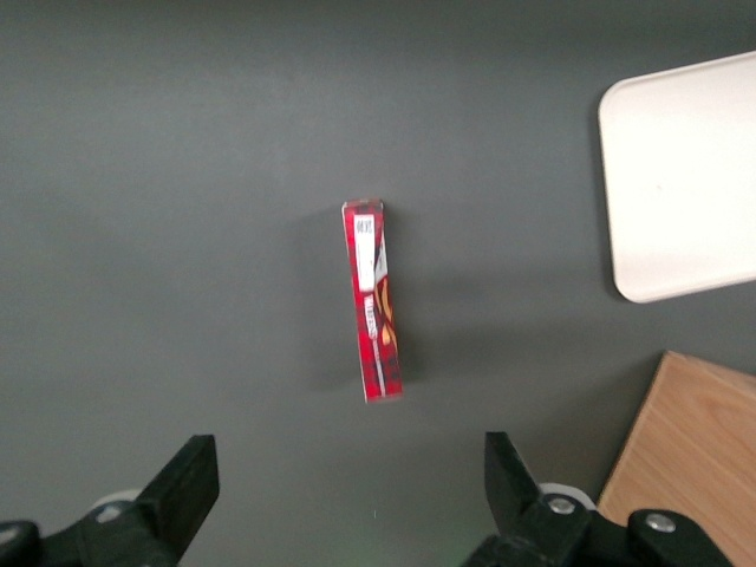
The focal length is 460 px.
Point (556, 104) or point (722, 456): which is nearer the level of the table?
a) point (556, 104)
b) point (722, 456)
a
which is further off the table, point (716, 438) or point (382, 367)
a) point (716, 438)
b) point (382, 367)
a
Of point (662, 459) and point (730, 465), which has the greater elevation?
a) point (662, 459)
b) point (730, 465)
b
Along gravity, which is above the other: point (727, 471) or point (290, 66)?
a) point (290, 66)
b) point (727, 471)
b
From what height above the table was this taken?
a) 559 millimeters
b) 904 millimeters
a
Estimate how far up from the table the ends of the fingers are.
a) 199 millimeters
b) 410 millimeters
b
